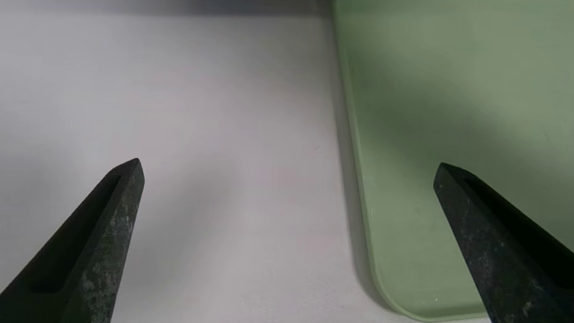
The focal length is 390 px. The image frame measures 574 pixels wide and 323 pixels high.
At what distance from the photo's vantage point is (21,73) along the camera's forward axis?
24.7 cm

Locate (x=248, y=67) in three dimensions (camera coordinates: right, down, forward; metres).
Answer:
(-0.028, -0.066, 0.281)

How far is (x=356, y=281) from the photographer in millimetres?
246

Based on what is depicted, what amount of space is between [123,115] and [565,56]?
0.350 m

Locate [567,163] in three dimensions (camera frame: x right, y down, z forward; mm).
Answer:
(208, 2, 306)

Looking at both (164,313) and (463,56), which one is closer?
(164,313)

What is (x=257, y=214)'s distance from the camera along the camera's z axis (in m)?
0.248

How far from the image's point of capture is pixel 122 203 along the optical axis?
9.9 centimetres

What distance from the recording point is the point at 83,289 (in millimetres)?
74

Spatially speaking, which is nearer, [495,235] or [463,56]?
[495,235]

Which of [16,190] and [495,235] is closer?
[495,235]

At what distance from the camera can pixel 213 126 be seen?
0.858 ft

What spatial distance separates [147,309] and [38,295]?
16.4 cm

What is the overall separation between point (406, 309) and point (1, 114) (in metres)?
0.283

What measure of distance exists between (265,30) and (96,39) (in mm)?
119

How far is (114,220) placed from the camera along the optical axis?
0.092 m

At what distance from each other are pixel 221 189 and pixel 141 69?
10.0cm

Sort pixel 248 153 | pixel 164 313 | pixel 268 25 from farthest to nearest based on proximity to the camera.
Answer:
1. pixel 268 25
2. pixel 248 153
3. pixel 164 313

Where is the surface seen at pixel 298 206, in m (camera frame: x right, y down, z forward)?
(0.007, 0.030, 0.255)

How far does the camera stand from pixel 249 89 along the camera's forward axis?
10.86 inches

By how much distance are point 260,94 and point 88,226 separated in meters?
0.200

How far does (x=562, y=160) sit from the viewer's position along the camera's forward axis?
30.6 centimetres

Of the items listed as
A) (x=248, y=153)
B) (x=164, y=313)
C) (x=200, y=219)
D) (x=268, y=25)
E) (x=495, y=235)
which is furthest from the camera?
(x=268, y=25)
